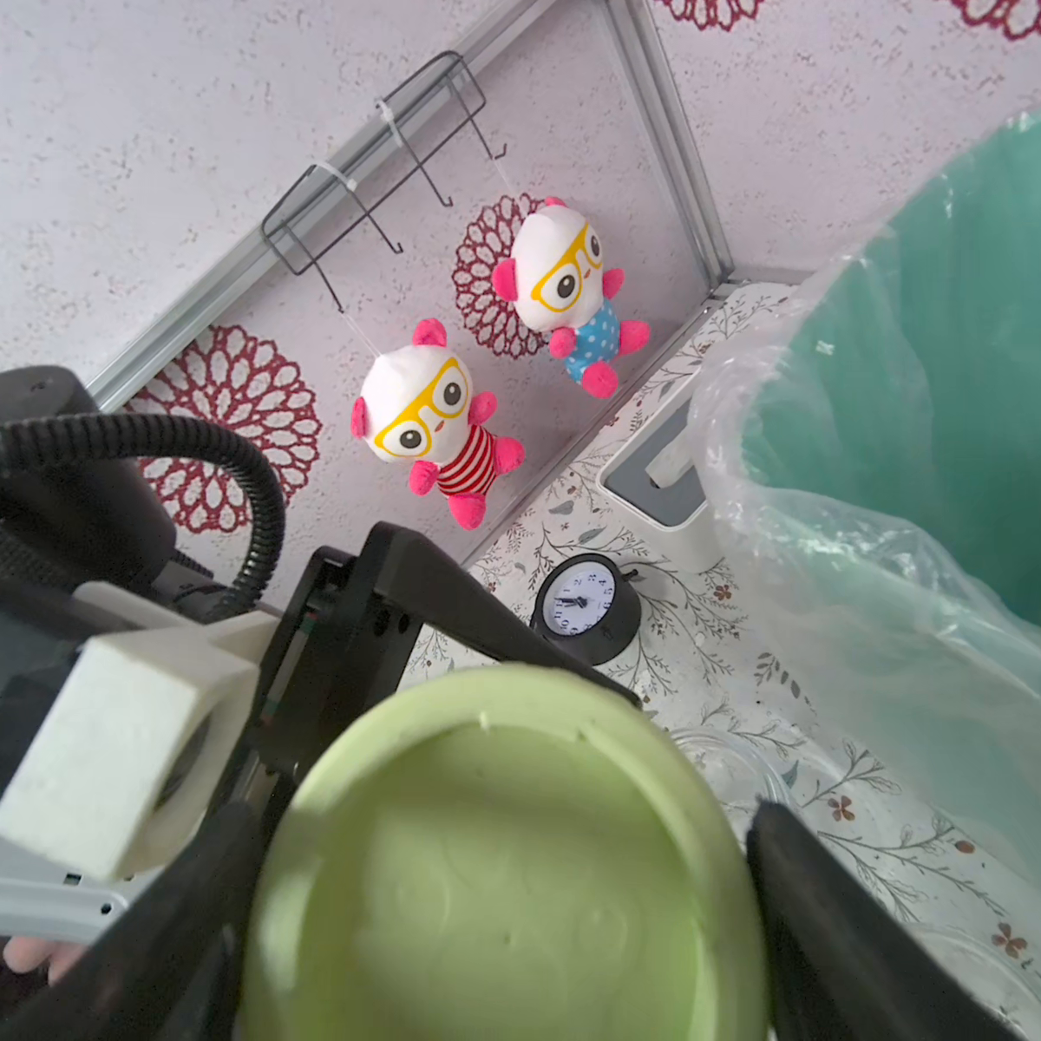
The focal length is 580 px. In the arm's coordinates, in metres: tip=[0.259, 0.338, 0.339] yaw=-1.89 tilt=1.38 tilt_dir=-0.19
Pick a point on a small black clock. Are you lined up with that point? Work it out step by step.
Small black clock: at (583, 607)
Going straight down, the gripper lands at: (509, 841)
Offset right in the image: about -0.101 m, ignoring height (the point only appears right of the landing spot because of the viewpoint)
Offset up in the image: about 0.302 m
Image right, in the arm's axes = (cos(yaw), sin(yaw)) = (cos(-1.89), sin(-1.89)) = (-0.314, -0.949)
Image up, in the arm's axes = (-sin(yaw), cos(yaw)) = (0.949, -0.314)
Move = offset right * image right + offset up * image up = -0.101 * (-0.314, -0.949) + 0.302 * (0.949, -0.314) = (0.318, 0.001) m
Target = tip + move = (0.259, 0.338) + (0.318, 0.001) = (0.577, 0.339) m
Length of the move = sqrt(0.318^2 + 0.001^2) = 0.318 m
Lined up (within 0.02 m)? 0.318 >= 0.02, so no
